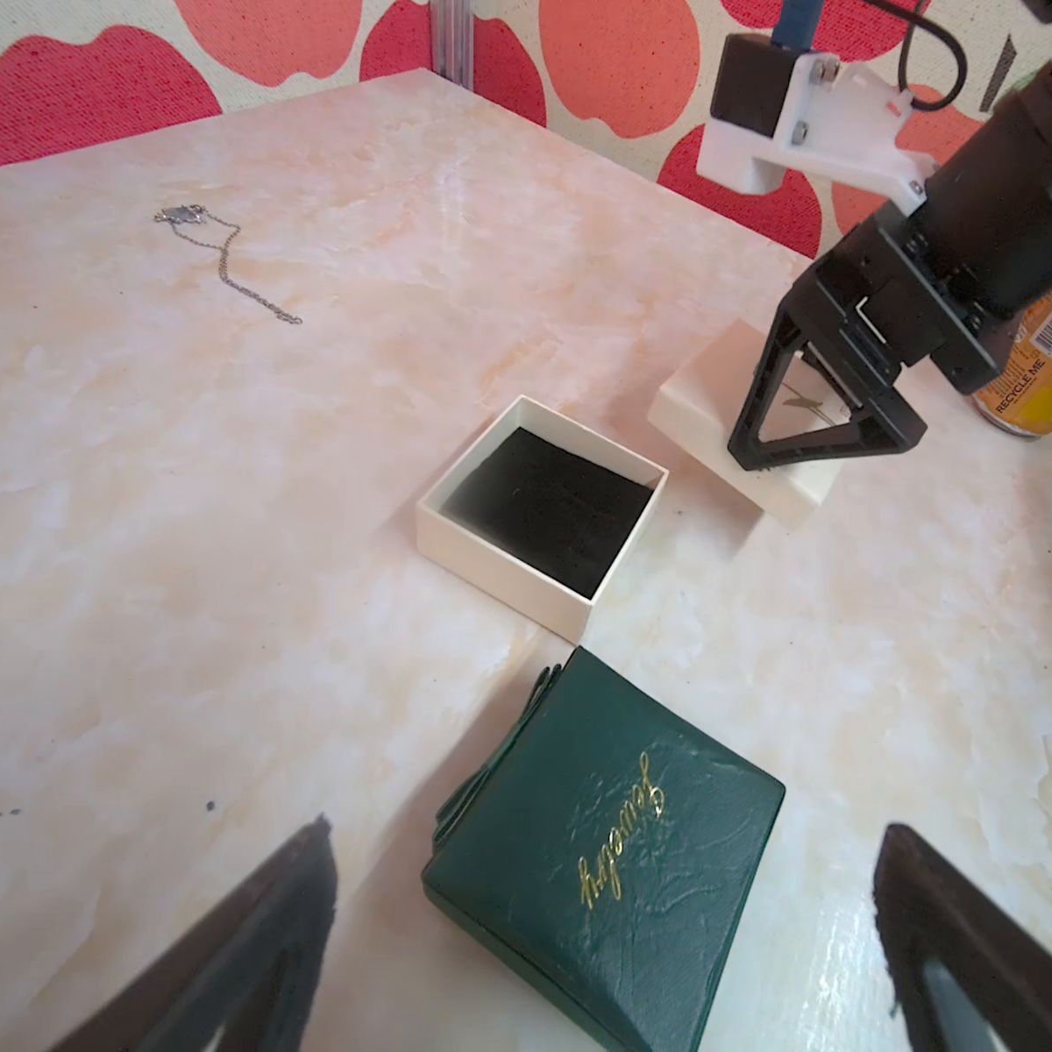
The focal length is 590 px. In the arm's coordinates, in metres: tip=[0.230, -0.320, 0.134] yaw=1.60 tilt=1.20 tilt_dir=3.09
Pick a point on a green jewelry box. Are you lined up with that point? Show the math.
Green jewelry box: pixel (599, 842)
Where the gripper would land if it went straight down: (548, 937)
Error right in the image ≈ 0.014 m
Error up in the image ≈ 0.023 m
Image right, in the arm's axes = (cos(yaw), sin(yaw)) = (cos(1.60), sin(1.60)) = (-0.029, 1.000)
Image up, in the arm's axes = (-sin(yaw), cos(yaw)) = (-1.000, -0.029)
Move = error right · image right + error up · image up = 0.014 · (-0.029, 1.000) + 0.023 · (-1.000, -0.029) = (-0.023, 0.013) m
Target = tip + move = (0.230, -0.320) + (-0.023, 0.013) = (0.207, -0.307) m
Length of the move = √((-0.023)² + 0.013²) = 0.026 m
Lined up (within 0.02 m)? 0.026 ≥ 0.02, so no
